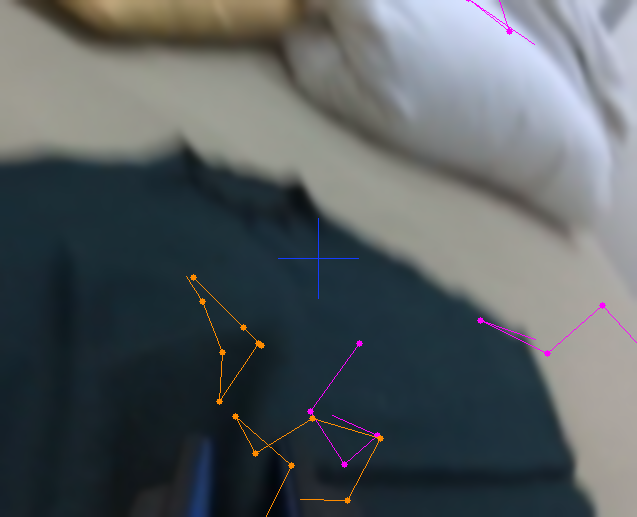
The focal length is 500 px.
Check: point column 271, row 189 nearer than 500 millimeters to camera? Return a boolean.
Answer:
true
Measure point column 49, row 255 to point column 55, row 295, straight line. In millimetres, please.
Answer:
23 millimeters
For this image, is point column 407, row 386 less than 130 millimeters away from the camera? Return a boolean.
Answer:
false
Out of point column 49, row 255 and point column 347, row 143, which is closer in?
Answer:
point column 49, row 255
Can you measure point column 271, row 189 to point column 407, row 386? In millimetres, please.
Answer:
158 millimeters
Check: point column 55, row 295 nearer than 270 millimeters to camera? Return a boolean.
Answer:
true
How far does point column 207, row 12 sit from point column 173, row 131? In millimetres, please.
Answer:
209 millimeters
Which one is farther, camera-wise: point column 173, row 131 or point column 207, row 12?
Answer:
point column 207, row 12
